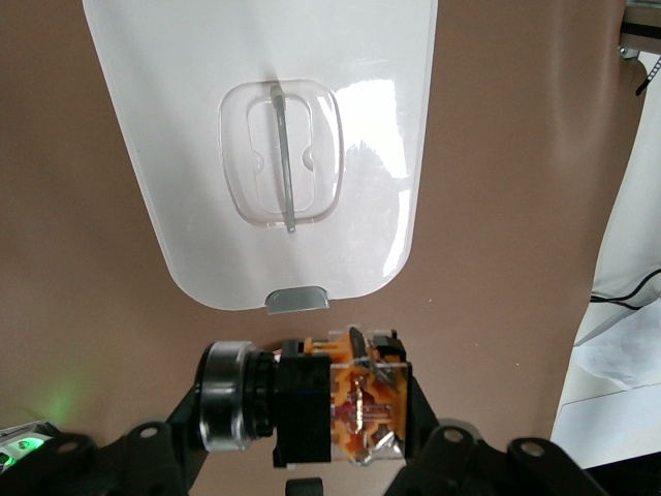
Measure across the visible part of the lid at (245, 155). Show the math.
True span ≈ 23.7 cm
Edges: (130, 155), (421, 155)
Apparent span = 421 - 130 = 291 px
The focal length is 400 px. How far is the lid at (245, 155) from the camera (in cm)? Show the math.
Depth = focal length * true span / apparent span = 400 * 23.7 / 291 = 32.6 cm
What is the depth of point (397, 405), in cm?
12.3
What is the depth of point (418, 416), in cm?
12.4
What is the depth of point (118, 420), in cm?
71.6
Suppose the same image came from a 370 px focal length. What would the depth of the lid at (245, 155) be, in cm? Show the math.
Depth = focal length * true span / apparent span = 370 * 23.7 / 291 = 30.1 cm
